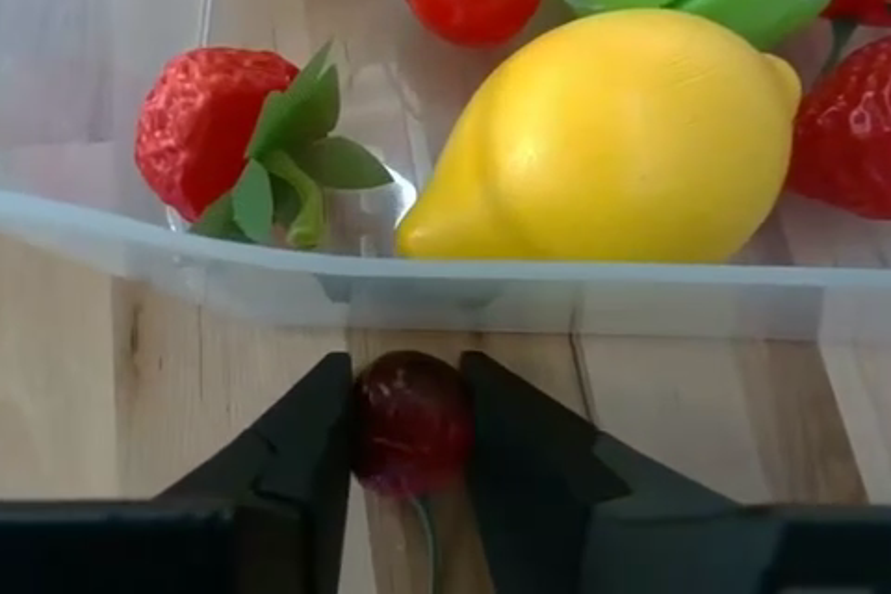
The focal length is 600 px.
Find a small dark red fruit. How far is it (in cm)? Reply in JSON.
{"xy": [411, 426], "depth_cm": 9.1}
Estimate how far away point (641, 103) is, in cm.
7.7
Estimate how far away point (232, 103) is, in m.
0.092
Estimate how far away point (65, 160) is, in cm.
11.9
